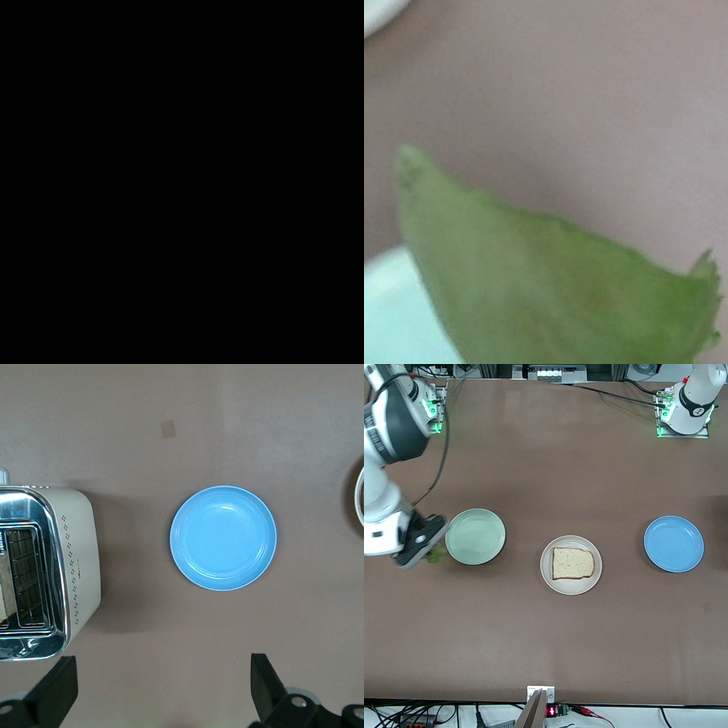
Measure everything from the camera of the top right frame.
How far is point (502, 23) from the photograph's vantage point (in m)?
0.465

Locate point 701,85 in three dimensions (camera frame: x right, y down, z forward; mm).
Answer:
(99, -62, 442)

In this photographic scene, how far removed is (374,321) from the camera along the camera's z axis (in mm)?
463

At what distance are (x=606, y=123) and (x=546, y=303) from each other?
1.078ft

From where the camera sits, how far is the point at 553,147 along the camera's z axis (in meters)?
0.458

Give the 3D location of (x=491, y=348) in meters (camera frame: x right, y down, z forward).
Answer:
(-0.009, 0.028, 0.126)

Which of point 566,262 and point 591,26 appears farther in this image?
point 591,26

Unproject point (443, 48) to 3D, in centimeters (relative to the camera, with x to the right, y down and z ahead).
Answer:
(-6.3, -8.6, 47.1)

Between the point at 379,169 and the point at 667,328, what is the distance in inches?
14.27

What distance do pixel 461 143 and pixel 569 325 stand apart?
345mm

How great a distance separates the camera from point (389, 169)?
47.6cm

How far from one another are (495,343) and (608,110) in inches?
13.30

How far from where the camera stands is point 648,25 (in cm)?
44.8

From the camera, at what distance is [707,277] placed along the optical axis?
155 mm

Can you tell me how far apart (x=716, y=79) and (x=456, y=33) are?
0.554 feet

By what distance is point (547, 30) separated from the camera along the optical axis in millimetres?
460

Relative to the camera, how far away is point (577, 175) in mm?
455

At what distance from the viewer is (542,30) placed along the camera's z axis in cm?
46.0

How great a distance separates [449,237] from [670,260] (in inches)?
12.78
